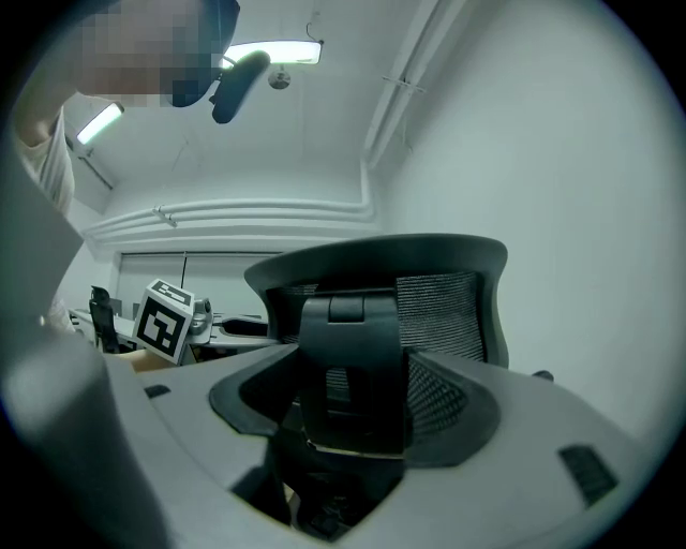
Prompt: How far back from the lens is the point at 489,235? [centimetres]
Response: 80.3cm

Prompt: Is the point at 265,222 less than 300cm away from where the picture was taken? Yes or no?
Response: yes

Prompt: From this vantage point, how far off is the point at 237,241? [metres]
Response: 1.762m

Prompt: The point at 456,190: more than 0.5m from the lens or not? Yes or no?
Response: yes

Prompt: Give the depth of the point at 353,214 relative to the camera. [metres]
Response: 1.699m

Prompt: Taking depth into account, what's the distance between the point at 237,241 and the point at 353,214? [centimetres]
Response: 143.5cm

